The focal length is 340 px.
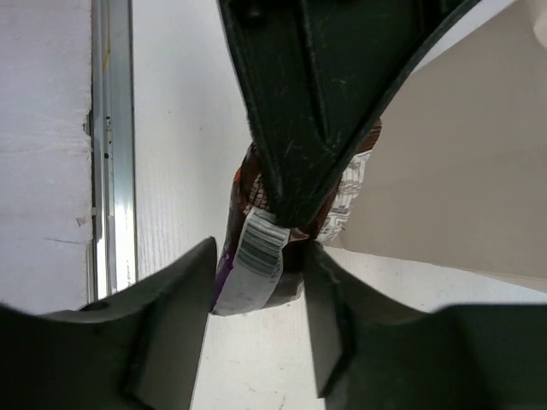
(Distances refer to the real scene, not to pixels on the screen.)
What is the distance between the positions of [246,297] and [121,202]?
244mm

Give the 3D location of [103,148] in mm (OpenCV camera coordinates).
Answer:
(-177, -65, 347)

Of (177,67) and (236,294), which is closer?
(236,294)

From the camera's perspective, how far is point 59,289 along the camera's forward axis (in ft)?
1.064

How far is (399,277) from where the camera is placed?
385 mm

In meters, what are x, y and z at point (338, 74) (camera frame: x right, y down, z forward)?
(0.020, -0.042, 0.103)

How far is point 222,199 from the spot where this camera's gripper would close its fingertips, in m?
0.218

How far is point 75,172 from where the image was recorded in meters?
0.337

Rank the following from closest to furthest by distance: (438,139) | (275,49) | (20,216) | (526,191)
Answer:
(275,49)
(526,191)
(438,139)
(20,216)

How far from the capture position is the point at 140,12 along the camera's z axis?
36.4cm

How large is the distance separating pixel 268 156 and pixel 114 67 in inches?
12.88

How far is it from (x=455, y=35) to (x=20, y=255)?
56.0 cm

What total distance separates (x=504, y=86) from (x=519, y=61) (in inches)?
0.40

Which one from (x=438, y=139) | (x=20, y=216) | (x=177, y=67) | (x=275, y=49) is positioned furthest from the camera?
(x=177, y=67)

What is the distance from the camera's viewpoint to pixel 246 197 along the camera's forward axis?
130 millimetres

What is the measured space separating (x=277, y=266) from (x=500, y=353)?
0.113 meters

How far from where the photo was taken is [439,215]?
18.8 centimetres

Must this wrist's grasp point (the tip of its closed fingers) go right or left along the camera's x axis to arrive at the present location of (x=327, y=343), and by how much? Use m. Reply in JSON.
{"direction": "right", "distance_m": 0.021}

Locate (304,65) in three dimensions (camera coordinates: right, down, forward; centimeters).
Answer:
(0.9, -4.4, 10.2)

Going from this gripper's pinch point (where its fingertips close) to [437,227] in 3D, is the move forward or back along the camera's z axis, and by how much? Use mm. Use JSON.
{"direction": "forward", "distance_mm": 42}

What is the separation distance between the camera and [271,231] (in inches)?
5.13

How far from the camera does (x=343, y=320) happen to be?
7.0 cm

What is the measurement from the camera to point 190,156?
0.359m

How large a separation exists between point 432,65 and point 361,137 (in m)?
0.087

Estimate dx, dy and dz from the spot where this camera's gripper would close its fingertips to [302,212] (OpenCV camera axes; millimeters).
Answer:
(17, -16, -25)

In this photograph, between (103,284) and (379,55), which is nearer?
(379,55)

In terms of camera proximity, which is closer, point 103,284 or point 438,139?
point 438,139
